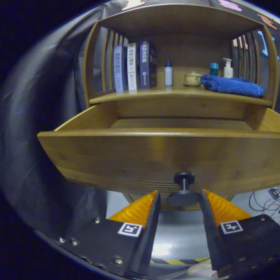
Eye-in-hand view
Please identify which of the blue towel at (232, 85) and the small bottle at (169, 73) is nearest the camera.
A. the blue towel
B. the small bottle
A
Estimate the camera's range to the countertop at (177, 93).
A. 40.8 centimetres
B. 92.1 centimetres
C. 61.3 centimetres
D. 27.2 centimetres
D
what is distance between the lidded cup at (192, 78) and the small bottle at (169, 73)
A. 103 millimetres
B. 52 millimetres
A
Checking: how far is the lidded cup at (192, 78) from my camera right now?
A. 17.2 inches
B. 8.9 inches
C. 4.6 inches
A
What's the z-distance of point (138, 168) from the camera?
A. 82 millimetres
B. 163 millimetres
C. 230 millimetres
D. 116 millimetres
B
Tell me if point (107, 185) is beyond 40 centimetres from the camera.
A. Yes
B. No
B
